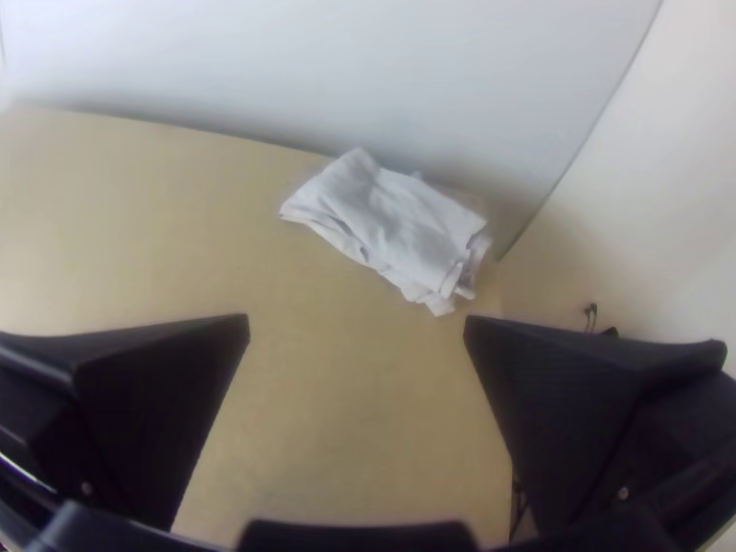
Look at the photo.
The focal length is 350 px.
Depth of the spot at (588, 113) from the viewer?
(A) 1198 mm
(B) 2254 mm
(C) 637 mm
C
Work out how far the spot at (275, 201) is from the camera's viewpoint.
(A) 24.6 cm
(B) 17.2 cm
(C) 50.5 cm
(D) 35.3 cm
C
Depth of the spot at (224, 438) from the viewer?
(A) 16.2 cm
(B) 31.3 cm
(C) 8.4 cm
B
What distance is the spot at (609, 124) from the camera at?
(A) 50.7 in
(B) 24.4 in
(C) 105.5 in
B
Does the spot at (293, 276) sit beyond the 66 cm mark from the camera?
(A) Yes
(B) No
B
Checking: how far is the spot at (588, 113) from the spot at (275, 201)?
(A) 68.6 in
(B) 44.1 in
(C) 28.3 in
C
